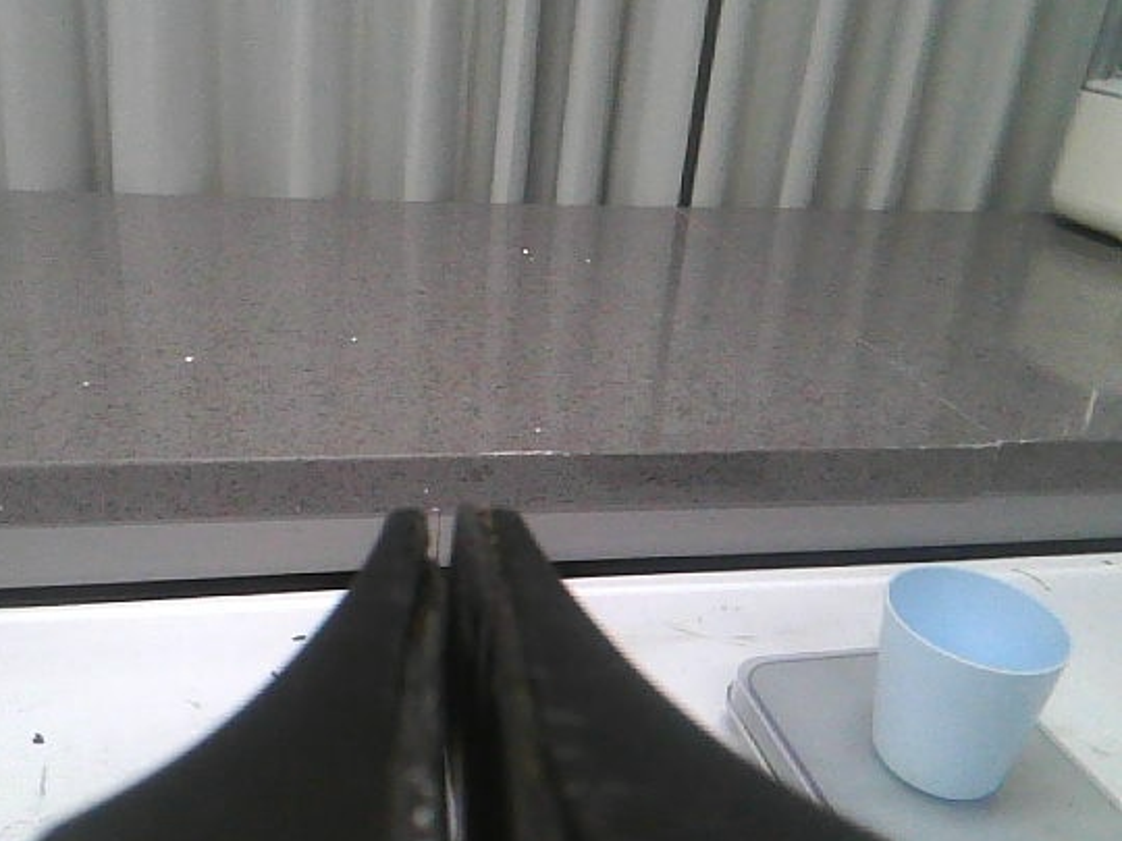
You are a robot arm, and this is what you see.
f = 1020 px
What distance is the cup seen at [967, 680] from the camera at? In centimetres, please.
42.9
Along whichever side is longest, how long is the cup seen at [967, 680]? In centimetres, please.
10.2
